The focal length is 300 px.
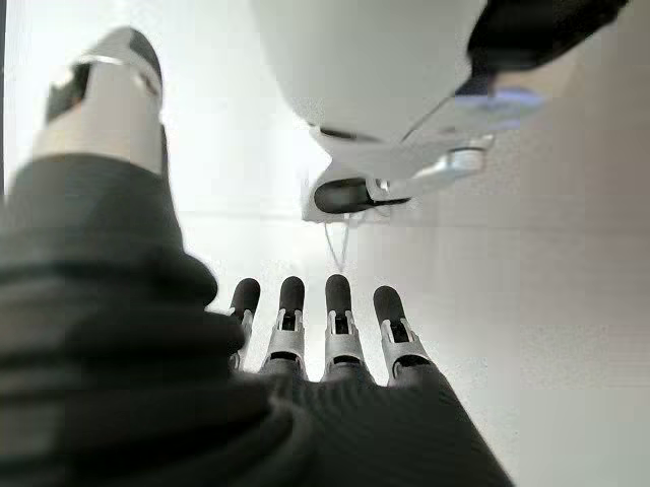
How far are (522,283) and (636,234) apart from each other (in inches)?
3.84

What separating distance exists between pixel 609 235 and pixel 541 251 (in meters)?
0.054

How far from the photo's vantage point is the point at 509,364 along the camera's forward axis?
0.300 m

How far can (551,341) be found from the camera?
0.942ft

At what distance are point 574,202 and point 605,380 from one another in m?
0.179

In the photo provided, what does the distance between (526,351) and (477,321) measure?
0.055 m

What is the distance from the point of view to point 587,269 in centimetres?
26.8

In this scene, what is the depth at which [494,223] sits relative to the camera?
0.905 ft

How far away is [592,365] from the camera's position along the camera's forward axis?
28.3cm

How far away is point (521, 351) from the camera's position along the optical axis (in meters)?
0.295

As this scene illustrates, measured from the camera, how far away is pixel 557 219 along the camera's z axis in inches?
10.45

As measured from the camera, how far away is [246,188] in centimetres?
31.7

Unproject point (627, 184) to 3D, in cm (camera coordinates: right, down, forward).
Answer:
(27.5, -5.2, 24.8)

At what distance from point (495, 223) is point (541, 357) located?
14.2 centimetres

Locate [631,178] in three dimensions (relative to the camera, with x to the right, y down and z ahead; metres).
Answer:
(0.277, -0.057, 0.246)

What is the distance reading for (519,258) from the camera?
0.278 metres

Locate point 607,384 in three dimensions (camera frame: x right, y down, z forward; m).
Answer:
(0.298, 0.133, 0.284)
